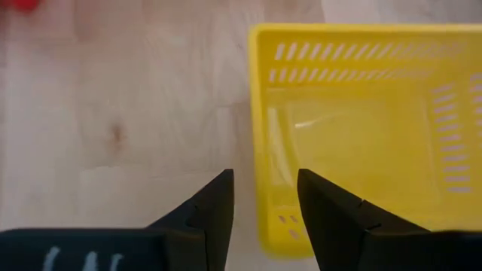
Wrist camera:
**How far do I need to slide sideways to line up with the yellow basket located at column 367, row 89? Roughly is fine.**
Right by 8 centimetres

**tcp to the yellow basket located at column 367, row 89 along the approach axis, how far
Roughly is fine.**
9 centimetres

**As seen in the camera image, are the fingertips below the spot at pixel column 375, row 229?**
No

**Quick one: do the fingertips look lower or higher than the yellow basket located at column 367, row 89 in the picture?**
Lower

